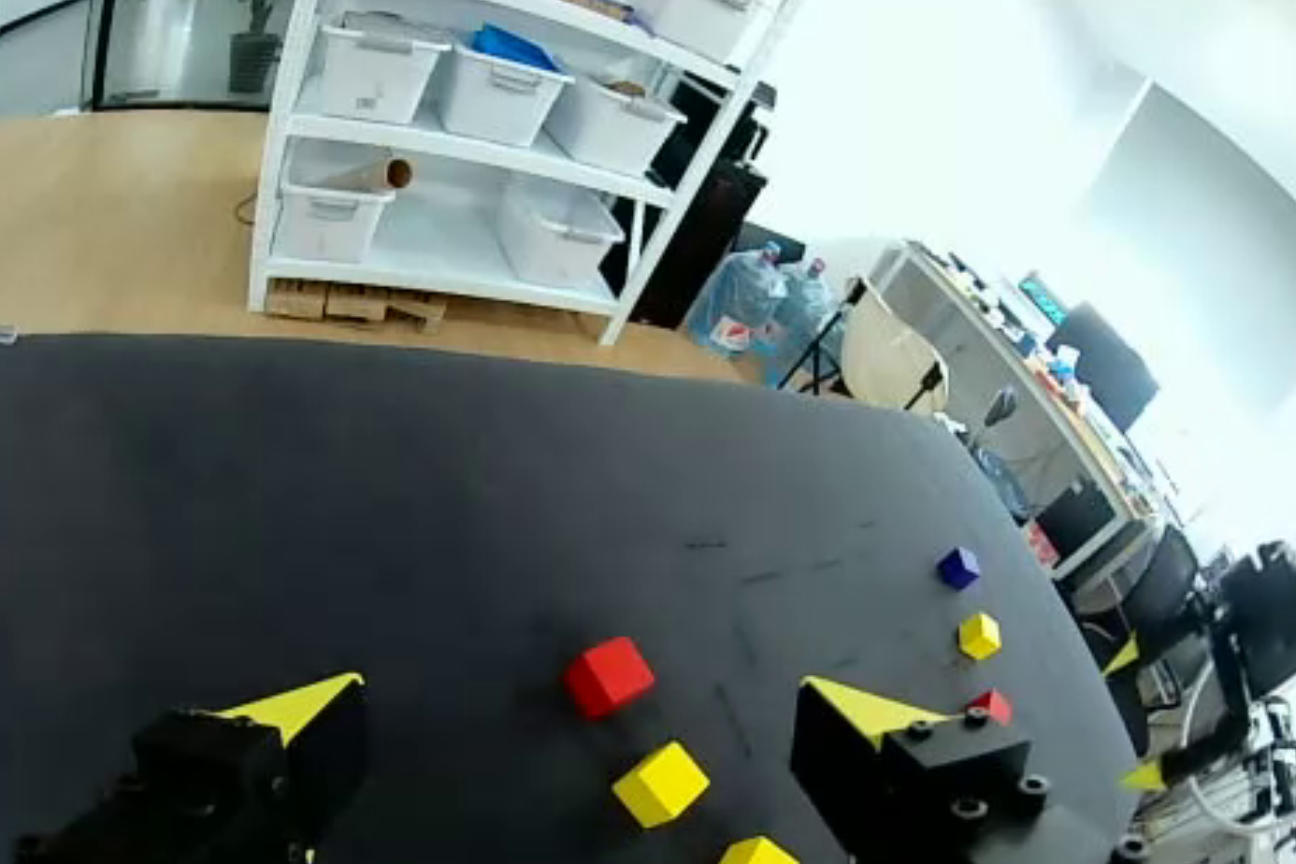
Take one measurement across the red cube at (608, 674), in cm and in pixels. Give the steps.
True size ≈ 4.0 cm
Edges: (572, 696), (640, 657)
Apparent size = √((640 − 572)² + (696 − 657)²) = 78 px
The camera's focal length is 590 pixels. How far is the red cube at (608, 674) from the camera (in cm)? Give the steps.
Distance from the camera = focal length × true size / apparent size = 590 × 4.0 / 78 = 30.3 cm
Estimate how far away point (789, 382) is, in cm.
204.0
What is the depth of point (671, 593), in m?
0.372
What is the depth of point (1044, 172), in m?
2.226
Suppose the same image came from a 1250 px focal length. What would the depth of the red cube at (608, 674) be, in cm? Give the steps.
Distance from the camera = focal length × true size / apparent size = 1250 × 4.0 / 78 = 64.1 cm
